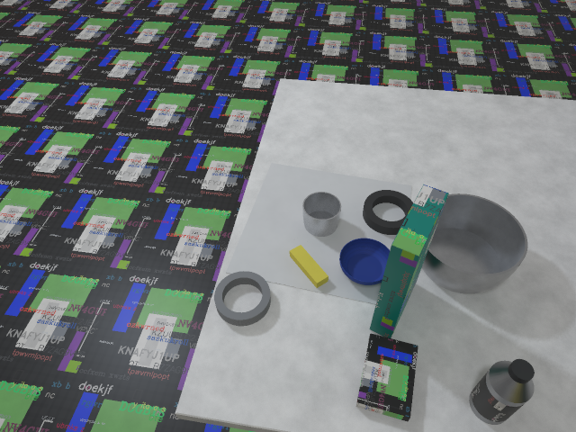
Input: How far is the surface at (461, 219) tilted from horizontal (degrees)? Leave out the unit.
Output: 73
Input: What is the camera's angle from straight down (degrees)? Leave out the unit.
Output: 41
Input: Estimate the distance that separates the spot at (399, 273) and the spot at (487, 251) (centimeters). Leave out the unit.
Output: 36.4
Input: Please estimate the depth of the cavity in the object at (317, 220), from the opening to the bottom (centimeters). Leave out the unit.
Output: 5.5
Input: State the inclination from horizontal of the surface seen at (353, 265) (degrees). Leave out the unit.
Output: 1
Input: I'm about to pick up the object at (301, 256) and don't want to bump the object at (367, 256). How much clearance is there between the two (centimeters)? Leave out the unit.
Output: 3.0
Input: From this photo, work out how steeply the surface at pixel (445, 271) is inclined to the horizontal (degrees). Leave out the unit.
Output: 87
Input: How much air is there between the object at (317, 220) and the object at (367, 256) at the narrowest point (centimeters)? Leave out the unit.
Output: 5.2
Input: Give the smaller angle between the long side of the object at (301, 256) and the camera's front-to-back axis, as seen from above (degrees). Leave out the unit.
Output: 33
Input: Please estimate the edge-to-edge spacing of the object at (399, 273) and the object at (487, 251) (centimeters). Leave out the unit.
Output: 1.4
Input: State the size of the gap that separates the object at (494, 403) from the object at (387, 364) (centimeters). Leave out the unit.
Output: 9.2
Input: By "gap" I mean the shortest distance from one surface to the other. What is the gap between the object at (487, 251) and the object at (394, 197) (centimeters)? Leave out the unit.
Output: 2.5
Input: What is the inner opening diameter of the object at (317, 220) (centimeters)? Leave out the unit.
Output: 7.6
